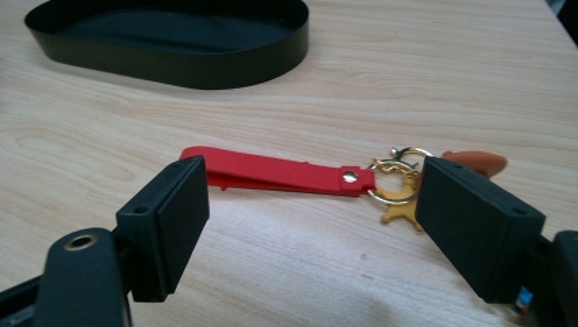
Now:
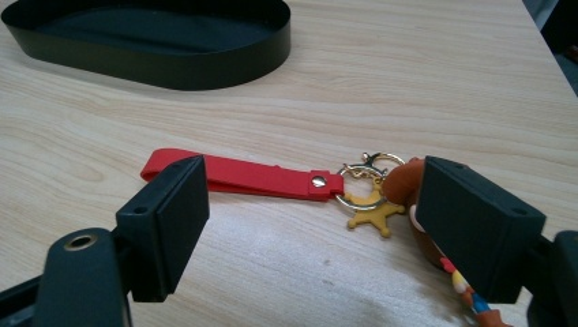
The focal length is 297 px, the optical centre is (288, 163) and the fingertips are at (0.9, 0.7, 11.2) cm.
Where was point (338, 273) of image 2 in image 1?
[376, 267]
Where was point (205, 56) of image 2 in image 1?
[224, 56]
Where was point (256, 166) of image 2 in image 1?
[285, 163]
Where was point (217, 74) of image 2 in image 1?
[238, 73]
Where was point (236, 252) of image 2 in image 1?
[272, 248]
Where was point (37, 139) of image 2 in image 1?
[67, 140]
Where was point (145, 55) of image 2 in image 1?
[167, 55]
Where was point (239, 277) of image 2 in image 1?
[277, 272]
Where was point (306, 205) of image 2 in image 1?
[338, 200]
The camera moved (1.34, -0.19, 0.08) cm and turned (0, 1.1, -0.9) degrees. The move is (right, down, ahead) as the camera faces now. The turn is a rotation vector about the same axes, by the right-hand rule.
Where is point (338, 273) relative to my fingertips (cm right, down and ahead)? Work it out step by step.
Same point in image 1: (376, 267)
Lens distortion: small
With the camera's turn undone = (376, 267) rotated by (0, -1.1, 0.9) degrees = (368, 268)
Parallax in x = 368 − 338 = 30 px
Pixels from centre = 368 − 288 = 80 px
Depth = (focal length × move right − pixels from centre × move ahead) ÷ parallax = (297 × 1.34 − 80 × 0.08) ÷ 30 = (397.98 − 6.4) ÷ 30 = 391.58 ÷ 30 = 13.1 cm
Right of the camera = (x − centre x) × depth ÷ focal length = (338 − 288) × 13.1 ÷ 297 = 2.2 cm
Down from the camera = (y − centre y) × depth ÷ focal length = (273 − 163) × 13.1 ÷ 297 = 4.9 cm
From the fingertips = (right, down, depth) − fingertips = (2.2, 4.9, 13.1) − (0.9, 0.7, 11.2) = (1.3, 4.2, 1.9) cm
If I closed now, would that point be between the fingertips? no
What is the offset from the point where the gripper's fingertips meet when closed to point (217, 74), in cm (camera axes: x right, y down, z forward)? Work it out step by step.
Same point in image 1: (238, 73)
Lens distortion: small
With the camera's turn undone = (238, 73) rotated by (0, -1.1, 0.9) degrees = (234, 72)
Parallax in x = 234 − 217 = 17 px
Pixels from centre = 234 − 288 = -54 px
Depth = (focal length × move right − pixels from centre × move ahead) ÷ parallax = (297 × 1.34 − (-54) × 0.08) ÷ 17 = (397.98 − (-4.32)) ÷ 17 = 402.3 ÷ 17 = 23.7 cm
Right of the camera = (x − centre x) × depth ÷ focal length = (217 − 288) × 23.7 ÷ 297 = -5.7 cm
Down from the camera = (y − centre y) × depth ÷ focal length = (74 − 163) × 23.7 ÷ 297 = -7.1 cm
From the fingertips = (right, down, depth) − fingertips = (-5.7, -7.1, 23.7) − (0.9, 0.7, 11.2) = (-6.6, -7.8, 12.5) cm
If I closed now, would that point be between the fingertips? no
